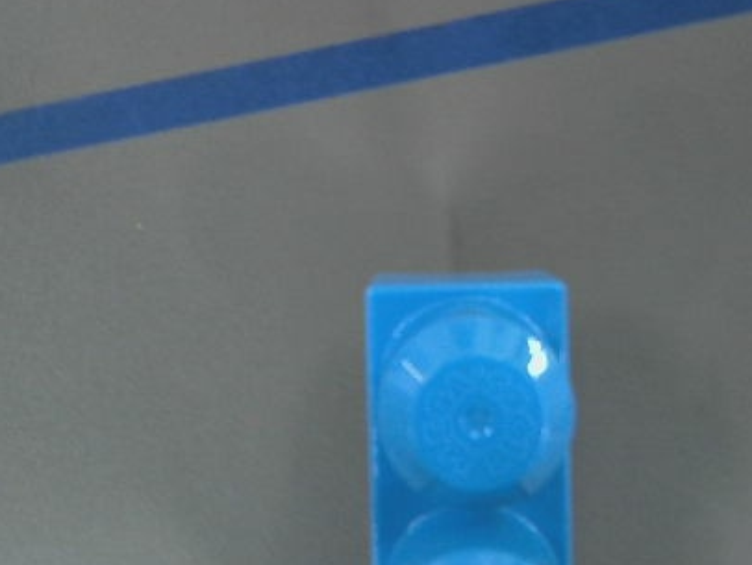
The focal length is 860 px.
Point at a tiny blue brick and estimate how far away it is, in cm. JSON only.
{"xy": [471, 408], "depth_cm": 12.8}
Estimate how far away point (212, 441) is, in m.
0.178
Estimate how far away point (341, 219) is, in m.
0.174
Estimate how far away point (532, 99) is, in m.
0.172
